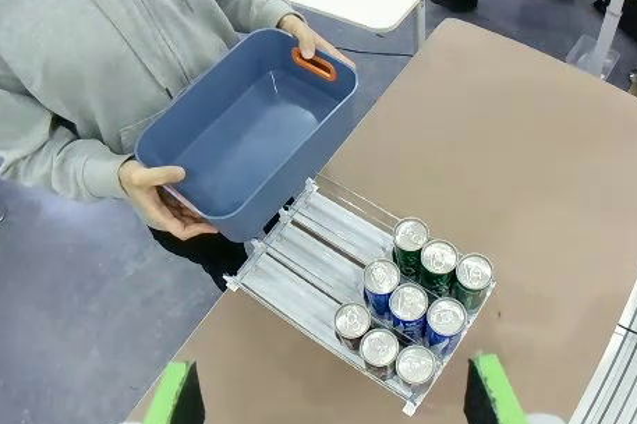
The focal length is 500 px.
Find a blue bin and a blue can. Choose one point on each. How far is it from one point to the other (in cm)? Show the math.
Blue bin: at (254, 130), depth ~ 74.7 cm
Blue can: at (409, 301), depth ~ 65.1 cm
Gap in the image plane ~ 32.7 cm
Depth gap = 74.7 - 65.1 = 9.6 cm
Straight-line distance = sqrt(gap in the image plane**2 + depth gap**2) = sqrt(32.7**2 + 9.6**2) = 34.1 cm
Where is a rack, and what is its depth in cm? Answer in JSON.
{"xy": [303, 269], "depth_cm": 84.4}
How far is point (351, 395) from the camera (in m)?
0.74
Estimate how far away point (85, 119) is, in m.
0.66
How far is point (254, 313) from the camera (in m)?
0.82
